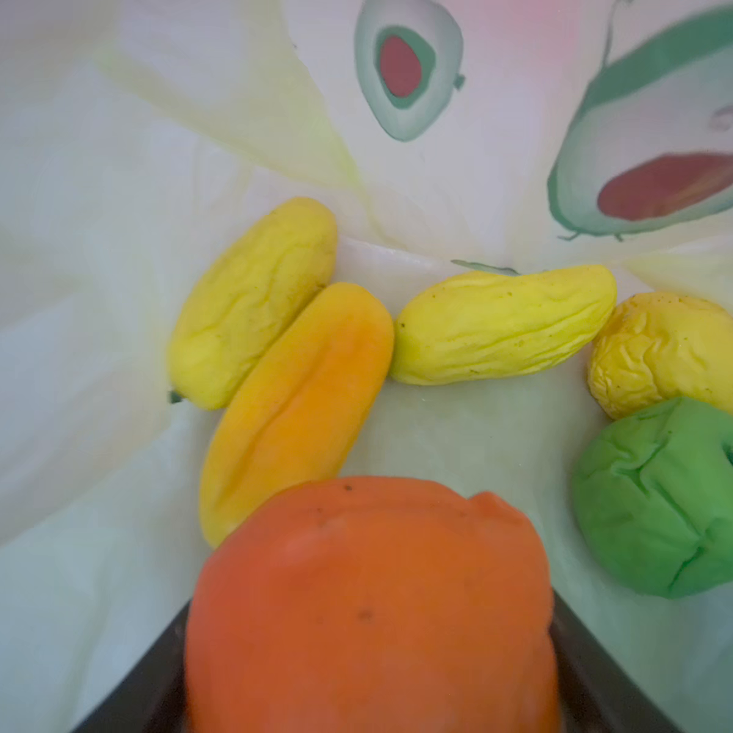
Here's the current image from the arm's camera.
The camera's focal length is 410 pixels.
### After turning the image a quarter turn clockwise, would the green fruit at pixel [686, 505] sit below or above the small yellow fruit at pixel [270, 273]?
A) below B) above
A) below

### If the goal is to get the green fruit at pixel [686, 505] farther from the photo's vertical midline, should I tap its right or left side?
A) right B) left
B) left

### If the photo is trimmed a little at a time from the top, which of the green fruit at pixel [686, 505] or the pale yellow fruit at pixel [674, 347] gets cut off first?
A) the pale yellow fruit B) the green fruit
A) the pale yellow fruit

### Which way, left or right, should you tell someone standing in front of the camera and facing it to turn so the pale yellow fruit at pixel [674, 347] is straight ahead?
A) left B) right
A) left

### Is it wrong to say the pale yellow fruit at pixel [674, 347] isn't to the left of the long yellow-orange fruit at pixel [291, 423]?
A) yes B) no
B) no

